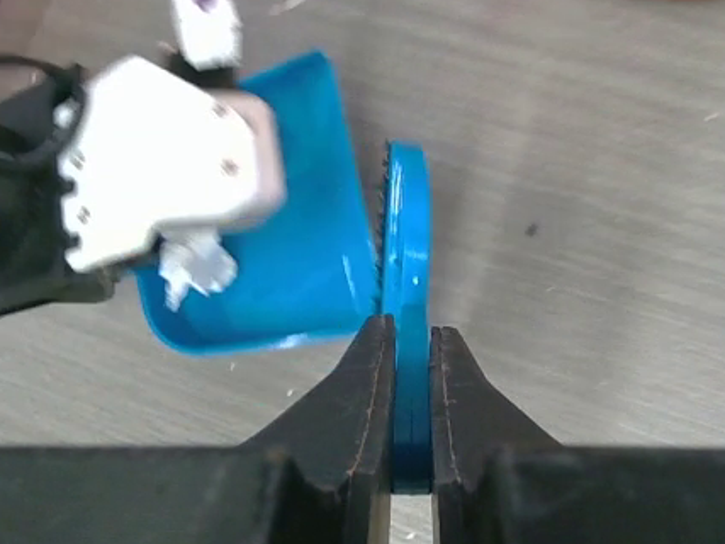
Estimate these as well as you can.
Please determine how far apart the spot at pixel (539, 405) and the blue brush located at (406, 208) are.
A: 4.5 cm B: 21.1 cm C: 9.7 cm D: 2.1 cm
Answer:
B
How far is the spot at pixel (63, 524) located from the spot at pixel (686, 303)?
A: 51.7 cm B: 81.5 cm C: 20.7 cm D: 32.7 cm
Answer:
D
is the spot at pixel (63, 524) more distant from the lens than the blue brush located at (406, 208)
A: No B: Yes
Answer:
A
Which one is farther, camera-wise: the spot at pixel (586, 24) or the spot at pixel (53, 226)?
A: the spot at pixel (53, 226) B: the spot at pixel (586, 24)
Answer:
B
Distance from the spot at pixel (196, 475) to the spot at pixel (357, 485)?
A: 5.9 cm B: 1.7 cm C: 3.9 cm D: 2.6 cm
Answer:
C
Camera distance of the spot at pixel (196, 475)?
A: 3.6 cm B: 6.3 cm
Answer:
A
